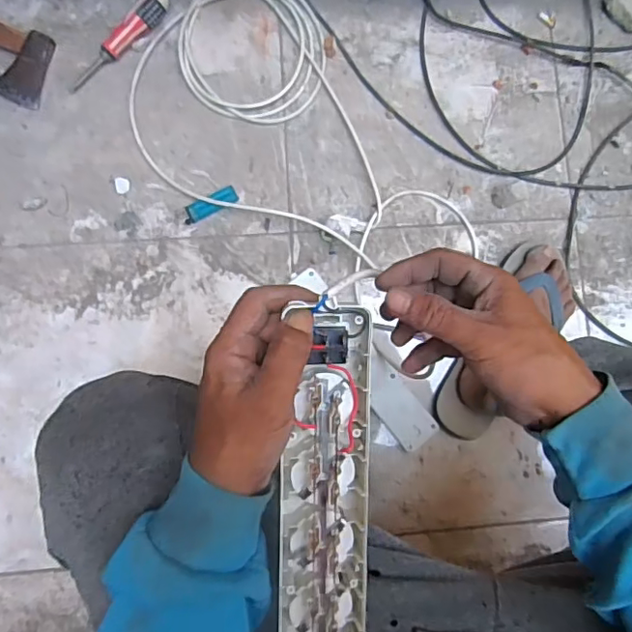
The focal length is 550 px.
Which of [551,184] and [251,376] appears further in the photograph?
[551,184]

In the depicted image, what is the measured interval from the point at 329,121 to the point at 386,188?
4.89 inches

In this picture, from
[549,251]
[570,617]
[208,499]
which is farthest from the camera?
[549,251]

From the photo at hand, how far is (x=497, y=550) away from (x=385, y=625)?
378 mm

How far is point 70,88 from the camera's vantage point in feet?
2.496

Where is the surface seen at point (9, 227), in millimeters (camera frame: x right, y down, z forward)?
(-391, -120, 750)

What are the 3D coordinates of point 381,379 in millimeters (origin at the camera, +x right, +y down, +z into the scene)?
(87, 76, 707)

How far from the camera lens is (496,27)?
2.512ft

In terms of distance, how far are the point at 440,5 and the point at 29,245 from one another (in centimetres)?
66.1

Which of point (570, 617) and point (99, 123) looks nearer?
point (570, 617)

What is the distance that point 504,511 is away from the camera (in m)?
0.713

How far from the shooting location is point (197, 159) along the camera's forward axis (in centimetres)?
75.2

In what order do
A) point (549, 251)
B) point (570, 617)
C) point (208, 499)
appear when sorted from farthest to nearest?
point (549, 251) > point (570, 617) > point (208, 499)

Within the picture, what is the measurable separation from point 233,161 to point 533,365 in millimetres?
560

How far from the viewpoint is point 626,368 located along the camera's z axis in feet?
1.637

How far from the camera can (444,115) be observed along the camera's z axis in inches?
29.42

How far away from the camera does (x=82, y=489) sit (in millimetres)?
357

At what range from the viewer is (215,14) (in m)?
0.767

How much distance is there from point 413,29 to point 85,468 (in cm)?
70.8

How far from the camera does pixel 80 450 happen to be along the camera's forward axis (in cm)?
35.8

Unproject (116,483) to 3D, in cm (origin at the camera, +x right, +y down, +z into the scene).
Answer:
(-11.8, 9.9, 35.8)

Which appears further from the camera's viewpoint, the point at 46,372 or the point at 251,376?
the point at 46,372

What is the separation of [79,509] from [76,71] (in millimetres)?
629
